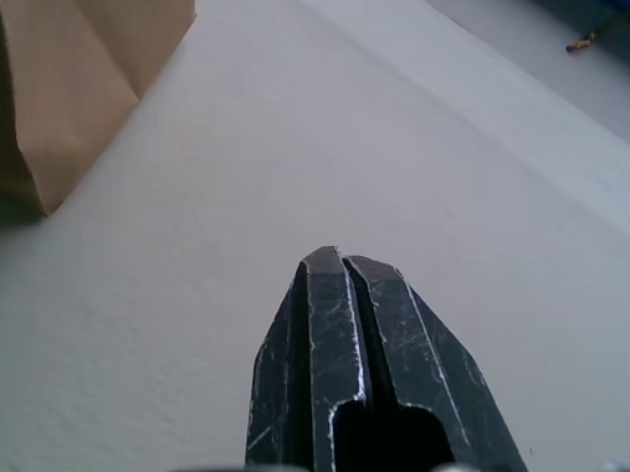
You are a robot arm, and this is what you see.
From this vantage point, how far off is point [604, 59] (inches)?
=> 11.1 in
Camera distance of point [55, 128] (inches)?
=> 5.6 in
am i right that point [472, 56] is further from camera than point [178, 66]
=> yes
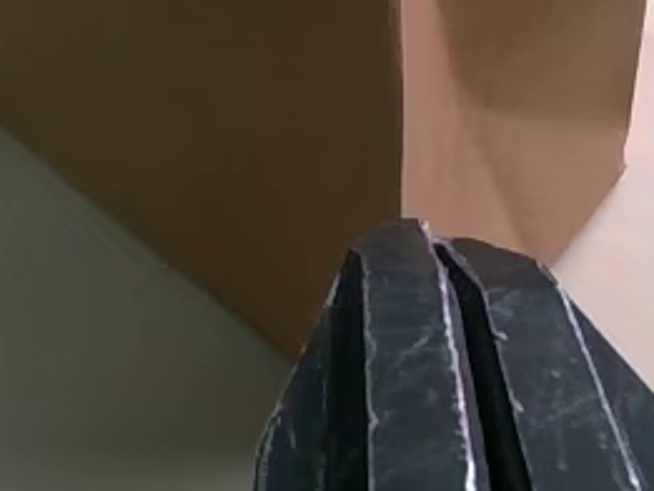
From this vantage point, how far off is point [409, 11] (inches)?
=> 5.9 in
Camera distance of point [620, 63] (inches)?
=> 9.0 in
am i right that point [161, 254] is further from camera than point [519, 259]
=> yes
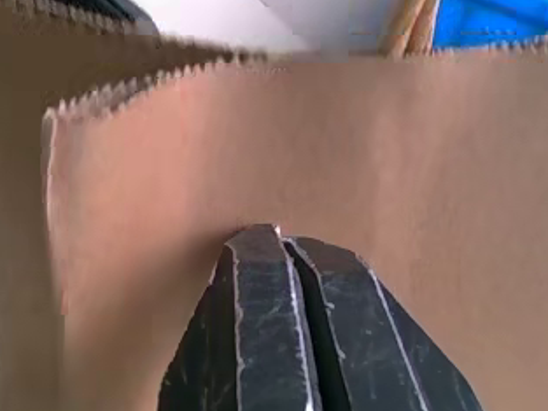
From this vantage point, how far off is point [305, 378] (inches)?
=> 2.5 in
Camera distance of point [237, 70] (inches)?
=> 3.7 in
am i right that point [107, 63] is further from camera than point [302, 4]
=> no
